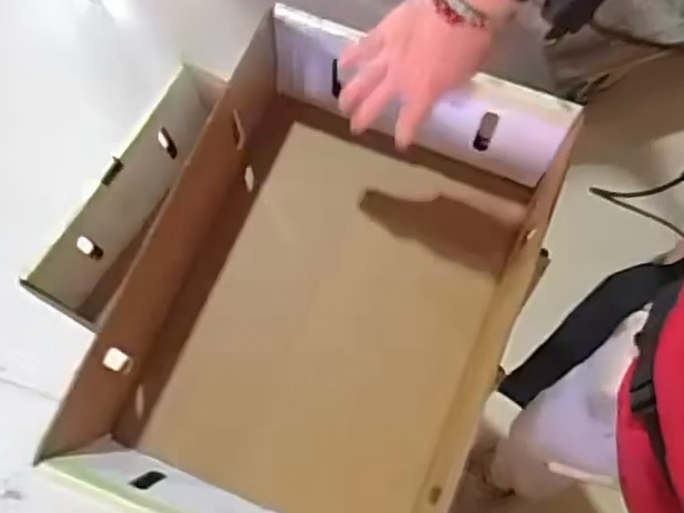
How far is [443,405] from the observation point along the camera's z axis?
61.6 centimetres

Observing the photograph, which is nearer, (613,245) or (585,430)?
(585,430)

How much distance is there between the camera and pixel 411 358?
633mm

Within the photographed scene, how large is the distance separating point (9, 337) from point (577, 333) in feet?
3.690

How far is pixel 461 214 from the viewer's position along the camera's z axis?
2.233ft

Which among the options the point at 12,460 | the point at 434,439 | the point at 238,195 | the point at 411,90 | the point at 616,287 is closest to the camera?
the point at 616,287

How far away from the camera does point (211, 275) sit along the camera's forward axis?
2.213 ft

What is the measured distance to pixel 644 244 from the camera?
130.2 centimetres

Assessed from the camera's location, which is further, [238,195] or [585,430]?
[238,195]

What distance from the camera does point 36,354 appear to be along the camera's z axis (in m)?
1.279

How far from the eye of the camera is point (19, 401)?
48.50 inches

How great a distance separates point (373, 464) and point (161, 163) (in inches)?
17.17

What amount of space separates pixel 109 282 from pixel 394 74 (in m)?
0.420

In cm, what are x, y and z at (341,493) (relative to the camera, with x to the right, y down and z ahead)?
(0.0, 20.3, 58.9)

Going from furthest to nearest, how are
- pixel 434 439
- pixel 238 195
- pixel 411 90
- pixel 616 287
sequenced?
pixel 238 195, pixel 434 439, pixel 411 90, pixel 616 287

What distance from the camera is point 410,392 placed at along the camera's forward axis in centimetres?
62.3

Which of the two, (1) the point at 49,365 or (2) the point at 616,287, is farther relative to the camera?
(1) the point at 49,365

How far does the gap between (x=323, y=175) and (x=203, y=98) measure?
17.8 centimetres

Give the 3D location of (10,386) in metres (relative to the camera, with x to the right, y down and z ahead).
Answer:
(-0.600, 0.236, 1.240)

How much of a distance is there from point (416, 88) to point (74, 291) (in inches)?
17.60

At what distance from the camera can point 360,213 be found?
68.7 cm

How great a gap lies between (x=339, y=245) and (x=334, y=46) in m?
0.182

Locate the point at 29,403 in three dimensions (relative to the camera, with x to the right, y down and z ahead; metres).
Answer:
(-0.562, 0.265, 1.231)
